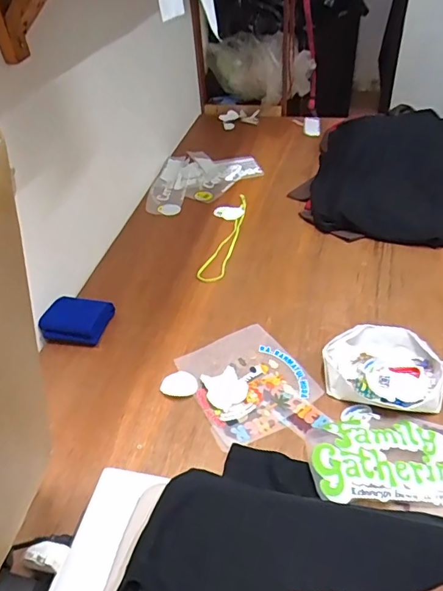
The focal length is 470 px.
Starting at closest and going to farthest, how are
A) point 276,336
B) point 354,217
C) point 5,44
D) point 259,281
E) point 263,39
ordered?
point 5,44
point 276,336
point 259,281
point 354,217
point 263,39

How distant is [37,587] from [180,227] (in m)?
0.839

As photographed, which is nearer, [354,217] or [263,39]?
[354,217]

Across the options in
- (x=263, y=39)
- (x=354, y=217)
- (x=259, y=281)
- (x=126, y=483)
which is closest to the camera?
(x=126, y=483)

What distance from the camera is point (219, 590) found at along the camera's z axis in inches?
19.37

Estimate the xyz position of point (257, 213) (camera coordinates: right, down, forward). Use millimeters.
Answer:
(92, -207, 1192)

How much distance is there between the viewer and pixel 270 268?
1.042 m

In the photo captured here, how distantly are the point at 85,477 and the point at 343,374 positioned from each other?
44.4 cm

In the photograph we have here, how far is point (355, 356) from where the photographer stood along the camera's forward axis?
0.830 metres

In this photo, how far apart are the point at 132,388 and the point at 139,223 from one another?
544 mm

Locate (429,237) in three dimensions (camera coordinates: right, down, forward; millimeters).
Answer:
(490, -137, 1102)

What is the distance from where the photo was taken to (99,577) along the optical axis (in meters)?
0.511

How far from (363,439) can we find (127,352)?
45.3 cm

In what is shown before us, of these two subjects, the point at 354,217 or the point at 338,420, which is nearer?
the point at 338,420

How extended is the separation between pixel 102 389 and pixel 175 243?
1.447 ft

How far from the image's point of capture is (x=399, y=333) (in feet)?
2.755

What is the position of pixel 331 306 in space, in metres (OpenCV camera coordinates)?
(0.227, 0.022, 0.966)

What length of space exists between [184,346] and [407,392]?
405 mm

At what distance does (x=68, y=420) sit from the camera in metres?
0.771

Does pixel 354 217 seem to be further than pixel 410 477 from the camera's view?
Yes

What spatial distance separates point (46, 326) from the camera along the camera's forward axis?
2.940 feet

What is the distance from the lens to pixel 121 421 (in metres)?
0.779

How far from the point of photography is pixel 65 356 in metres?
0.888
